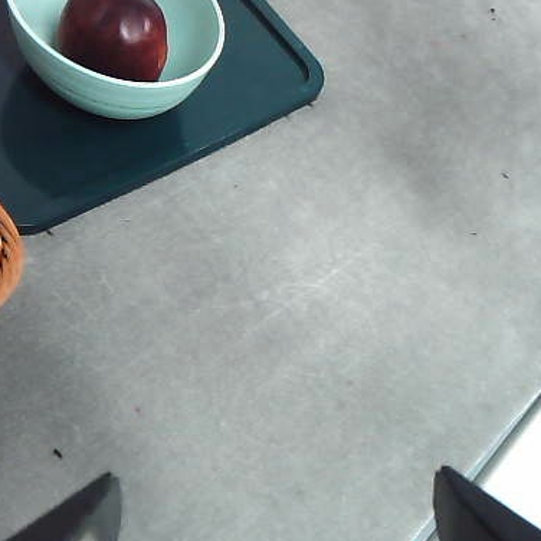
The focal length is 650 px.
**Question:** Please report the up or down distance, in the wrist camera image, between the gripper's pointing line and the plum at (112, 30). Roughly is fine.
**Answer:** 99 mm up.

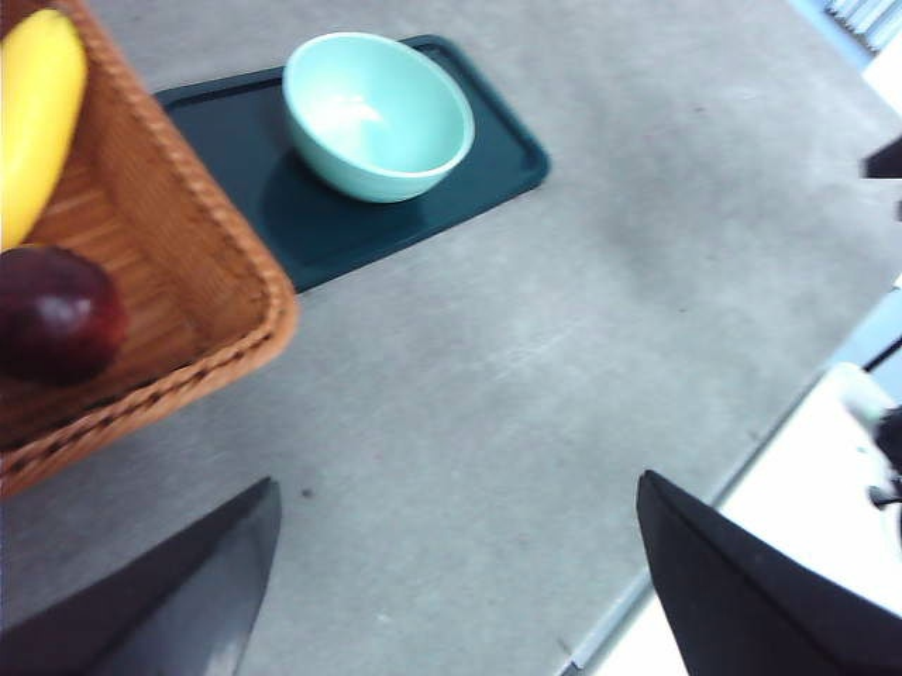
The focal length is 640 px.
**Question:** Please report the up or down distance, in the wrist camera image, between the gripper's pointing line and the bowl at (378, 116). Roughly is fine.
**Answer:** 60 mm up.

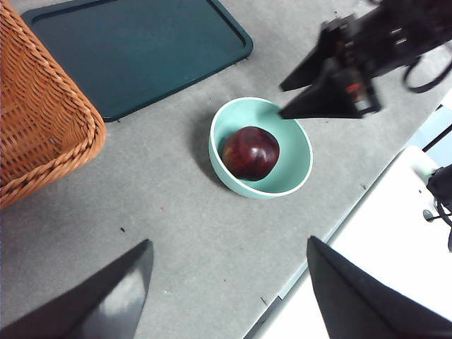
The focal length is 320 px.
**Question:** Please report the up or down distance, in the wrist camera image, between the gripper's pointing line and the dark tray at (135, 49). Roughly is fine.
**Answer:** 71 mm up.

